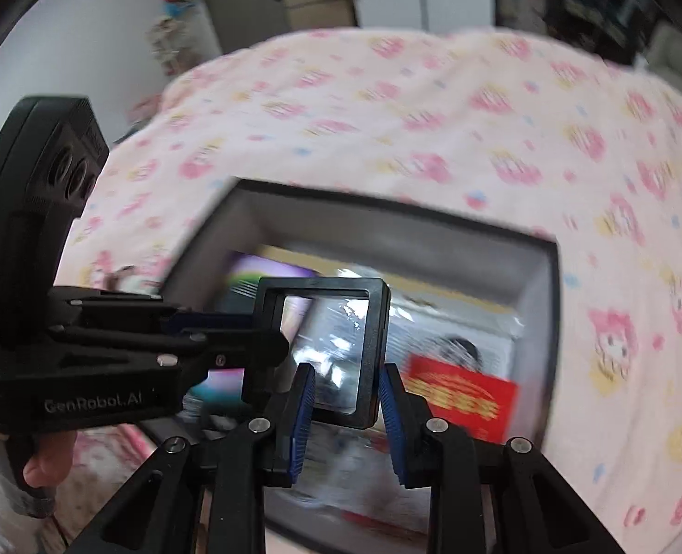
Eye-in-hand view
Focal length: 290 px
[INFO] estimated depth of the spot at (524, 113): 40.8 centimeters.
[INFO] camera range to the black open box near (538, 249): 18.5 centimeters.
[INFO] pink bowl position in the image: Not in this picture.
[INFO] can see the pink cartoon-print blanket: Yep.
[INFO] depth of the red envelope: 18.3 centimeters.
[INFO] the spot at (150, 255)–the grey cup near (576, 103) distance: Not in view.
